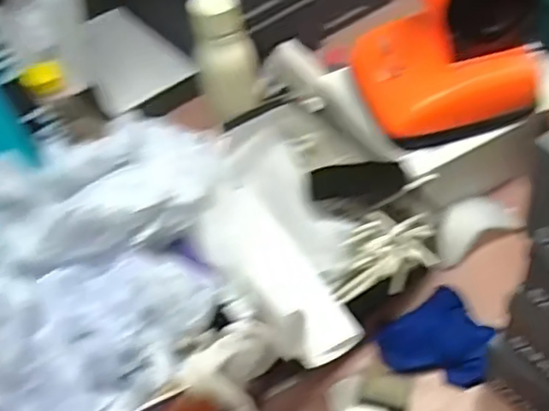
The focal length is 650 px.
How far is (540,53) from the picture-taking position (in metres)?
0.853

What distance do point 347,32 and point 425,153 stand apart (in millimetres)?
432

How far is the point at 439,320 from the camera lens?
0.740 m

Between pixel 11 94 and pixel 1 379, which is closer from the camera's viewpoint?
pixel 1 379

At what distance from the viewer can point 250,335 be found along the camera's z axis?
617mm

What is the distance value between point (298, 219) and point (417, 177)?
0.156 metres

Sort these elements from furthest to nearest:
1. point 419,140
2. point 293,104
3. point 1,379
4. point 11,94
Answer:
point 293,104 > point 419,140 > point 11,94 > point 1,379

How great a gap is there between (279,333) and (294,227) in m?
0.148

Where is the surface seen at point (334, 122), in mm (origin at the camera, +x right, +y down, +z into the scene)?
(86, -108, 894)

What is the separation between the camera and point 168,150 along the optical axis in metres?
0.702

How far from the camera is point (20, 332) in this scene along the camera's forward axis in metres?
0.585

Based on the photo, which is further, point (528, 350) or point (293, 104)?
point (293, 104)

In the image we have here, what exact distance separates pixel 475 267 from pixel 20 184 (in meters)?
0.507

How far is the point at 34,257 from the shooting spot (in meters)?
0.639

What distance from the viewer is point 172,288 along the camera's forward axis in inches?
25.21

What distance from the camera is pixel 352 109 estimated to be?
868mm

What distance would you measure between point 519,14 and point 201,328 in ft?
1.653

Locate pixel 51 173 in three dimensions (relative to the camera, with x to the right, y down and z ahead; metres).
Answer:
(-0.200, -0.025, 0.674)

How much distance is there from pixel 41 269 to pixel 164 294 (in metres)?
0.109

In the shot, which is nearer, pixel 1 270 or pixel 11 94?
pixel 1 270

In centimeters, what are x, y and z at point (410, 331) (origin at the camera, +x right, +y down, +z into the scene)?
(16.1, 14.9, 74.4)

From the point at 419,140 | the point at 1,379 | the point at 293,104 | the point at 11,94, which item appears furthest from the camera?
the point at 293,104

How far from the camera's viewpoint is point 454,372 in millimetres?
704
